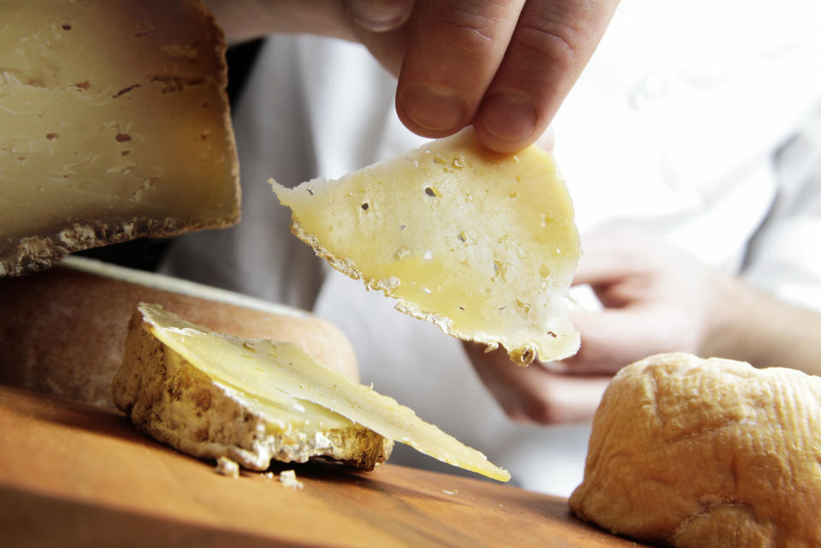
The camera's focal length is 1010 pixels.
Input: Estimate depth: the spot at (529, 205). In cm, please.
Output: about 21.3 centimetres
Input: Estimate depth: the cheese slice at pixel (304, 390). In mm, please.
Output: about 197 millimetres
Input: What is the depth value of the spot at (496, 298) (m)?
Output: about 0.205 metres
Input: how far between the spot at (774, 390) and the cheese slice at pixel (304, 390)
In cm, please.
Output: about 9.1 centimetres
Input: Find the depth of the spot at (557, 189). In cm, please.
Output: about 21.4 centimetres
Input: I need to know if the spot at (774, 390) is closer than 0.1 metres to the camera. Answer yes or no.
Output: no
